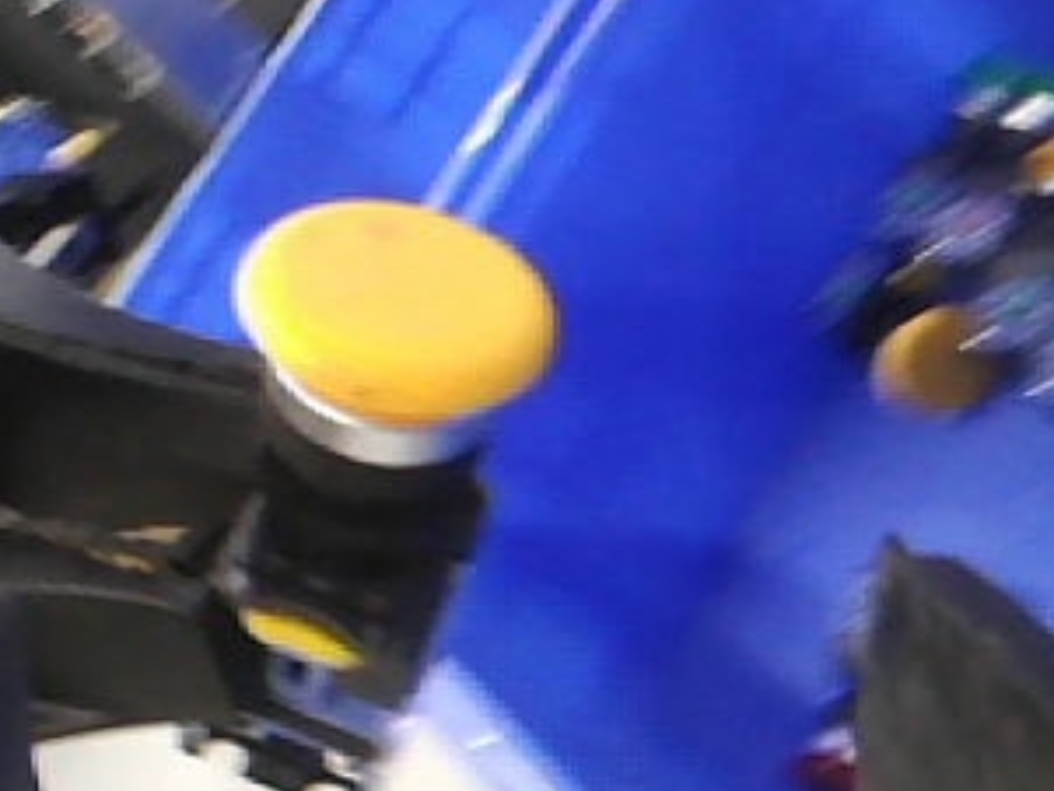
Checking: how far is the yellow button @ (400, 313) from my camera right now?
about 203 millimeters

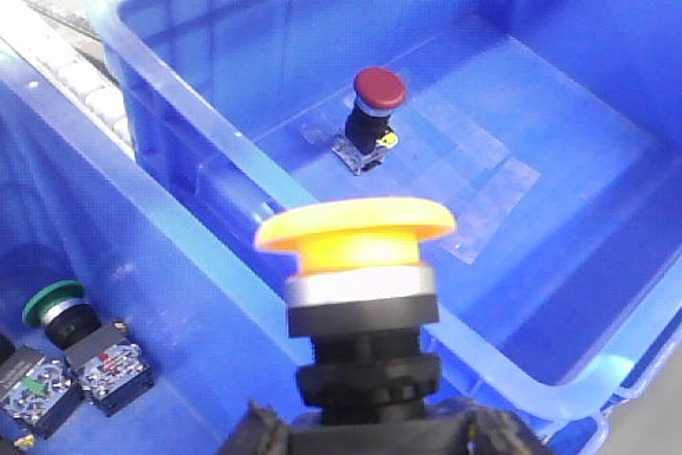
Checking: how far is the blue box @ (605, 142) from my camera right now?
about 619 millimeters

